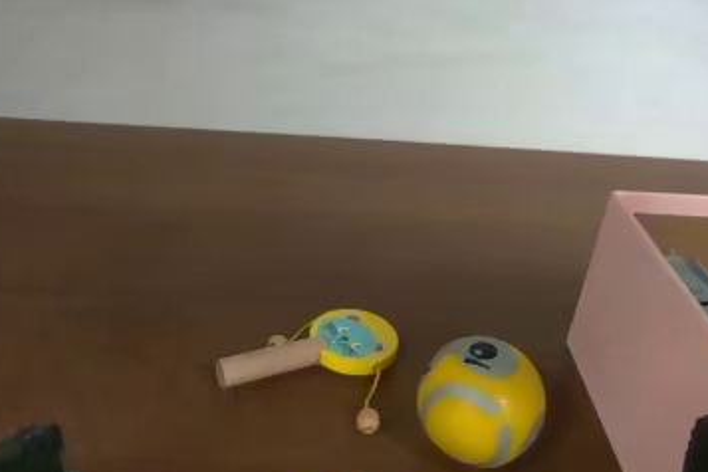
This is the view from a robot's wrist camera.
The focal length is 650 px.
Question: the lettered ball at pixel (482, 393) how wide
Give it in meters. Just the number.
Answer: 0.053

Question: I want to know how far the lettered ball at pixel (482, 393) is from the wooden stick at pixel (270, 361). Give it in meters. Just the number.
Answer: 0.116

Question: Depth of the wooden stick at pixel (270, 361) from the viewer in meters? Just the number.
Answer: 0.331

